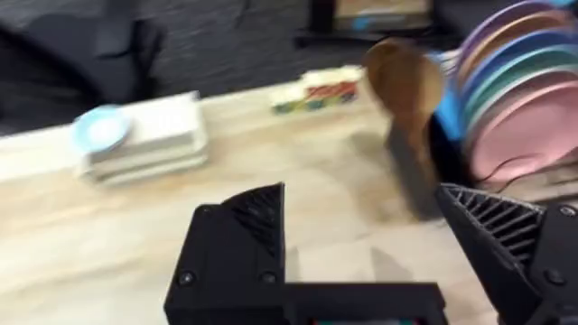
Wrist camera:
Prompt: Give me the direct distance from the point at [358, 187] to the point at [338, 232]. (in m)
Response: Around 0.082 metres.

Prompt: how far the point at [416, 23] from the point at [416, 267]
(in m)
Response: Around 1.803 metres.

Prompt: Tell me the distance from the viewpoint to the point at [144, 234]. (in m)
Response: Around 0.488 metres.

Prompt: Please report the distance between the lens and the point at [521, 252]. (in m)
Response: Around 0.143 metres.

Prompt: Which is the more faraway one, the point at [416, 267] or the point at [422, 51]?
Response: The point at [416, 267].

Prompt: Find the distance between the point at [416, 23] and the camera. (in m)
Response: Around 1.879 metres.

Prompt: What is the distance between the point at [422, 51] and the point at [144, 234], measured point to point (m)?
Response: Around 0.442 metres.

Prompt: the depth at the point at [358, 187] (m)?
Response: Around 0.518 metres.

